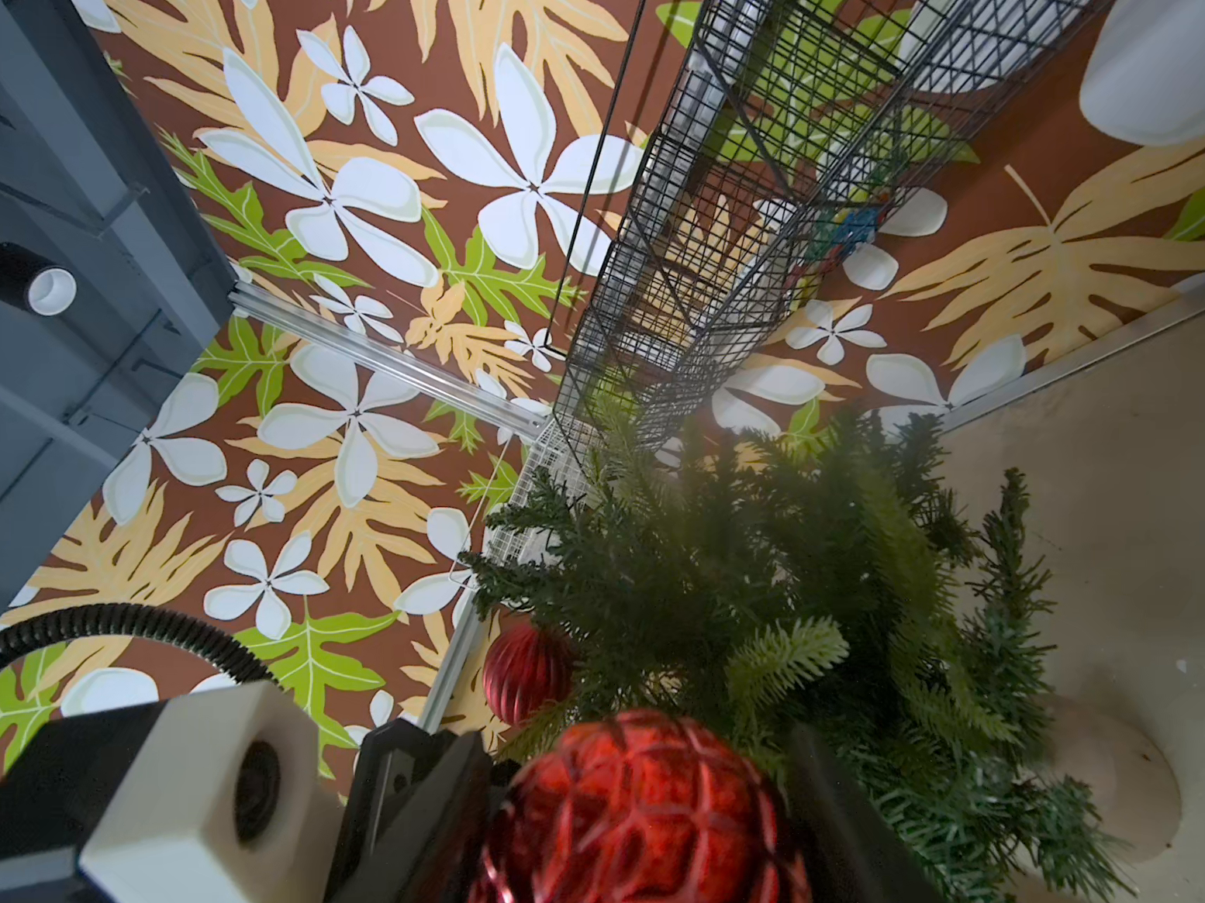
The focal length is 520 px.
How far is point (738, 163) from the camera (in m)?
0.422
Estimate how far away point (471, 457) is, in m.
0.909
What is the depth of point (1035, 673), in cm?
19.1
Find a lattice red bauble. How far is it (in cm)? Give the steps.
Pixel: (637, 828)
Edge pixels: (492, 820), (785, 820)
Apparent span = 785 - 492 = 293 px
Real span ≈ 4.4 cm
Depth = focal length * real span / apparent span = 520 * 4.4 / 293 = 7.8 cm
